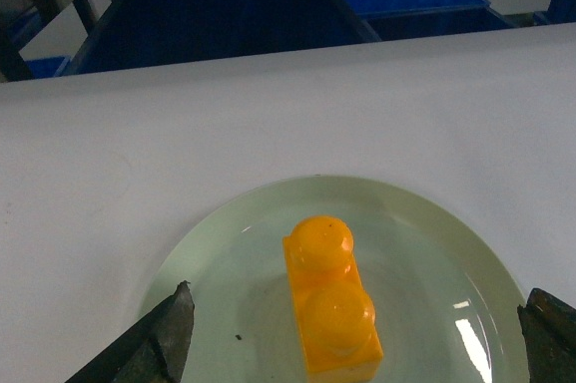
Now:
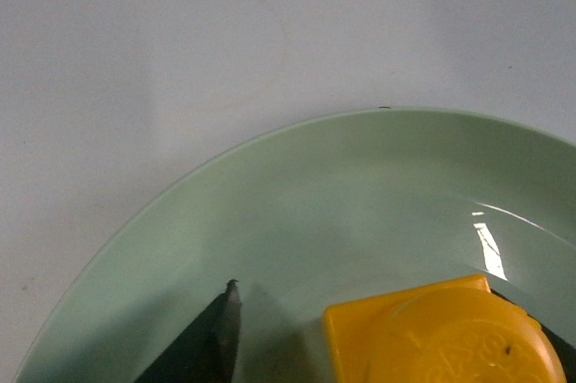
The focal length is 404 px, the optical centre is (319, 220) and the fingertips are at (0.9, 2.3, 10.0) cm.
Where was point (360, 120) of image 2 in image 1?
[308, 181]
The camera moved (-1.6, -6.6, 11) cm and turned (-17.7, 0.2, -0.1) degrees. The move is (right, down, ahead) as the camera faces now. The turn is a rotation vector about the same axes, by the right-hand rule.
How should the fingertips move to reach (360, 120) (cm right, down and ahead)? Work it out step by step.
Match in image 1: (308, 181)
Lens distortion: small
Corrected for the turn = (308, 181) rotated by (17.7, -0.2, 0.1) degrees = (306, 47)
Shift in y = 47 - 120 = -73 px
Pixels from centre = 47 - 220 = -173 px
Depth = (focal length * move down - pixels from centre * move ahead) / shift = (404 * (-6.6) - (-173) * 11) / (-73) = (-2666.4 - (-1903)) / (-73) = -763.4 / (-73) = 10.5 cm
Right of the camera = (x - centre x) * depth / focal length = (360 - 319) * 10.5 / 404 = 1.1 cm
Down from the camera = (y - centre y) * depth / focal length = (120 - 220) * 10.5 / 404 = -2.6 cm
Offset = (right, down, depth) - fingertips = (1.1, -2.6, 10.5) - (0.9, 2.3, 10.0) = (0.2, -4.9, 0.5) cm
Between the fingers? no
